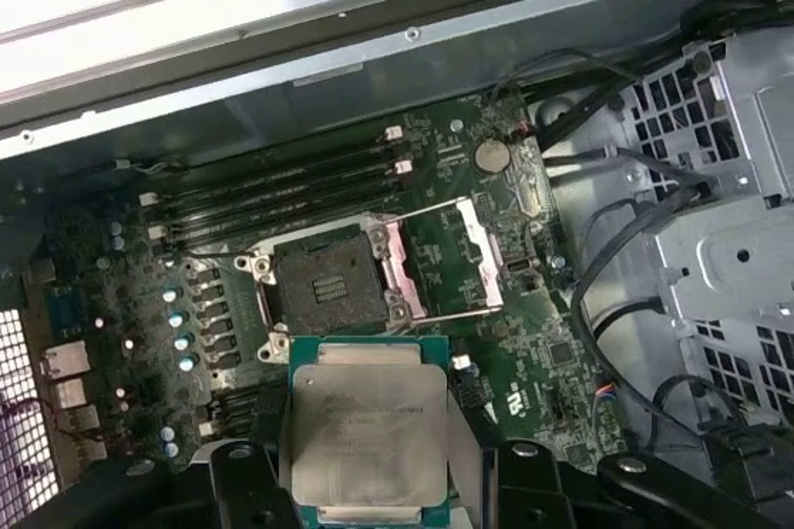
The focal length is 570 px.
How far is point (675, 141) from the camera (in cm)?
30.8
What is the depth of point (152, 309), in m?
0.336
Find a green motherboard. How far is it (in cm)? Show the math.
Pixel: (154, 283)
Endpoints: (79, 376), (570, 274)
Apparent span = √((570 − 79)² + (376 − 274)²) = 501 px
Physical span ≈ 28.6 cm
Distance = focal length × physical span / apparent span = 570 × 28.6 / 501 = 32.5 cm
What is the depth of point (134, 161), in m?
0.308
